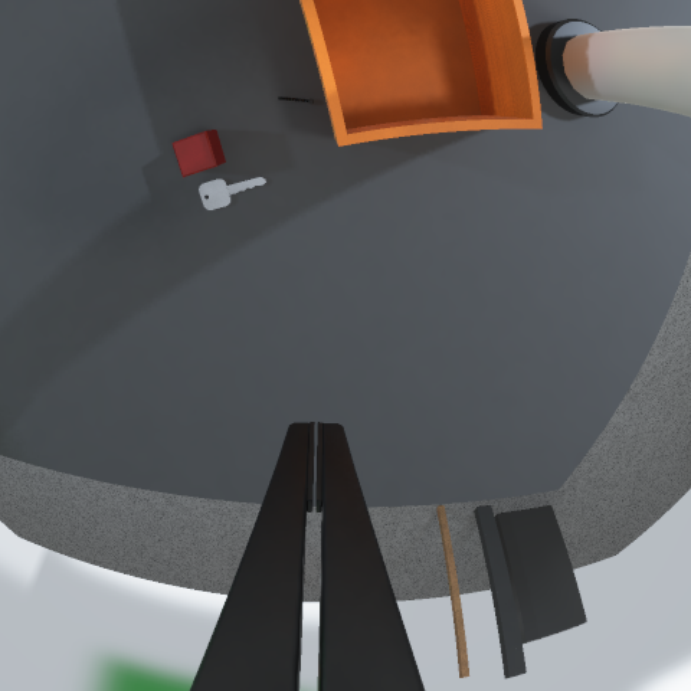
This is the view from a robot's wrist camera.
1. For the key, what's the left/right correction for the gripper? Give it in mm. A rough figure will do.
left 80
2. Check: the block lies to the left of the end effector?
yes
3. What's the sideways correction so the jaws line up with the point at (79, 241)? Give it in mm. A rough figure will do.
left 241
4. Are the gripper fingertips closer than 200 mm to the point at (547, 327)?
no
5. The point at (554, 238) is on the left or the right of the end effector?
right
